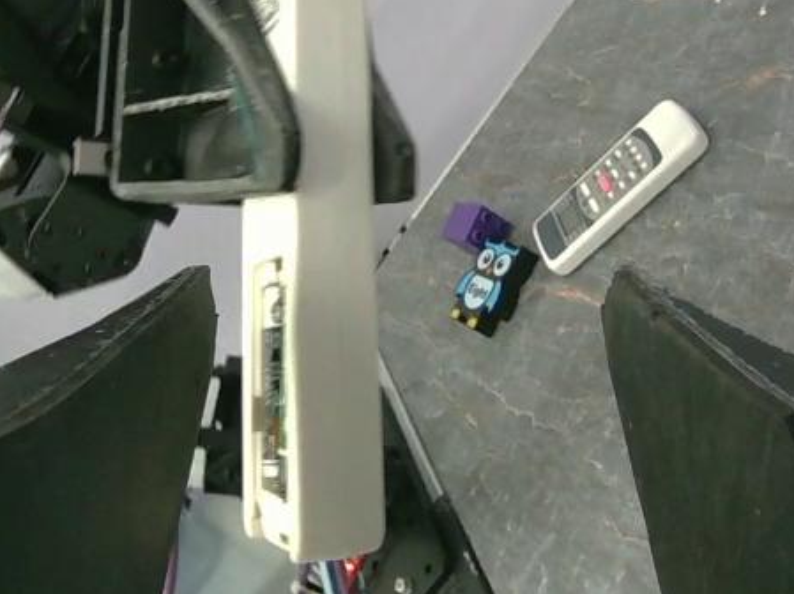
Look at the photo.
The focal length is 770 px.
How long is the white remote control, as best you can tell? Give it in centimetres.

13.4

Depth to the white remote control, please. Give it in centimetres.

48.5

